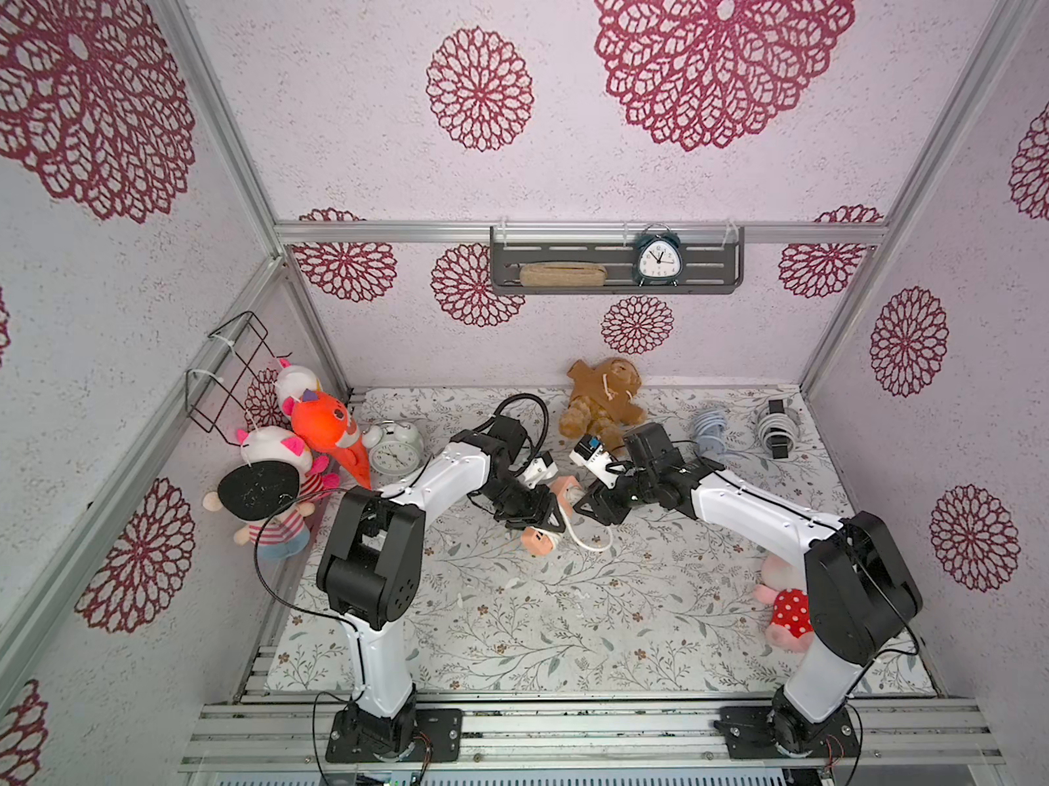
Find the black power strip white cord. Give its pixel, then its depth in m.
(778, 430), 1.060 m
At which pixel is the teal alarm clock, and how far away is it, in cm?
(657, 259), 91.5 cm
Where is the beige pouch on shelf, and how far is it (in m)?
(532, 274), 0.902 m
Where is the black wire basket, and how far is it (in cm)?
(220, 393), 76.9 cm
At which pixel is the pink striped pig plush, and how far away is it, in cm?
(286, 446), 85.4 cm
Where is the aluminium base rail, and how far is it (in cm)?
(278, 735), 77.2 cm
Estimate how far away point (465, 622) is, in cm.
87.2
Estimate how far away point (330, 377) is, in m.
1.22
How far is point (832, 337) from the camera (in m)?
1.14
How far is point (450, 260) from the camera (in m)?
1.01
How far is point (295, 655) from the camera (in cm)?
83.5
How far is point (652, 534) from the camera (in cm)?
98.5
